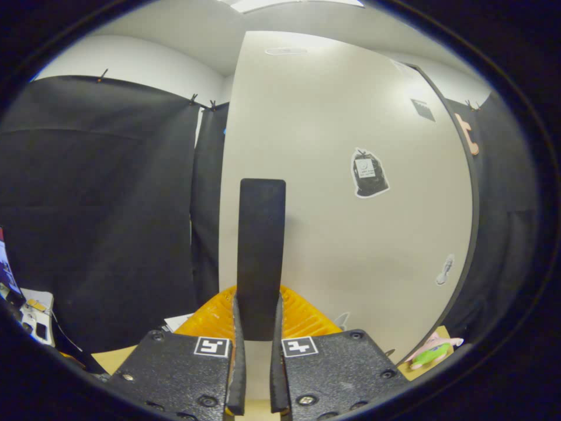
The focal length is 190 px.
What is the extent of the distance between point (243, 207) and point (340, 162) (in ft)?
0.302

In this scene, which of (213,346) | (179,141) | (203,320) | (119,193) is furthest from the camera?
(179,141)

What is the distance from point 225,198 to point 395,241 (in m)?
0.159

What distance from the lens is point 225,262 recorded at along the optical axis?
161mm

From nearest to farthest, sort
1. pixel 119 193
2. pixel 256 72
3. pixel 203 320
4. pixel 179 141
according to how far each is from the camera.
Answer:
pixel 203 320 < pixel 256 72 < pixel 119 193 < pixel 179 141

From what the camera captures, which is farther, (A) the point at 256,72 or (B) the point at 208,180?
(B) the point at 208,180

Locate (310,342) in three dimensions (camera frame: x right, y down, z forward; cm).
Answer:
(1.6, 6.5, 6.2)

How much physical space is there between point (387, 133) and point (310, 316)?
174 millimetres

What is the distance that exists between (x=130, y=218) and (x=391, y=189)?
102.0 centimetres

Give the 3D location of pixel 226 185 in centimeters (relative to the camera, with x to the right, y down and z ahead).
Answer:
(-5.1, -2.7, 17.1)

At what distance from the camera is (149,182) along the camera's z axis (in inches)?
30.58

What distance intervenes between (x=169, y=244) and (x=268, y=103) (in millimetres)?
937

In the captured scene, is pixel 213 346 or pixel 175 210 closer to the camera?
pixel 213 346

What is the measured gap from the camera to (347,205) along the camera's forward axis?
14.5cm

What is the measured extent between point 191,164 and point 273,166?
100.2 cm

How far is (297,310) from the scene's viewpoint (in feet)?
0.330

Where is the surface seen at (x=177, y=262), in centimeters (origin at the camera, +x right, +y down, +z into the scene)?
(-55.3, 32.2, 86.7)

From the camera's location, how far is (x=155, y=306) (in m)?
0.705

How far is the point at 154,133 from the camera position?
2.596ft

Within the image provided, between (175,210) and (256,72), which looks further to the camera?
(175,210)

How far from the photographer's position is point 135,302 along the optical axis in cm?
65.9

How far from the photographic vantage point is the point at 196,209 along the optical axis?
37.74 inches

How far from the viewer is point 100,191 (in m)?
0.612
